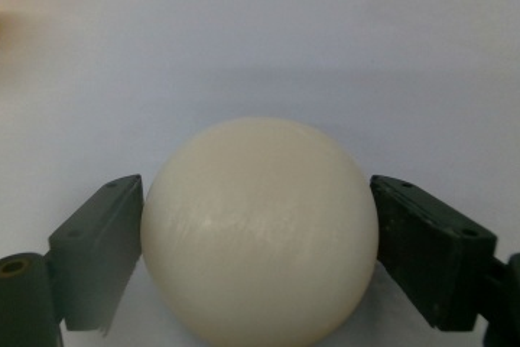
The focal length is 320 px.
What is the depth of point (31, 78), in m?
0.17
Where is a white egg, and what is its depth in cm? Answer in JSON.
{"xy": [259, 227], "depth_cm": 7.1}
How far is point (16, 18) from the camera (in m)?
0.20
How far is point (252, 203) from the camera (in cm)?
7.4
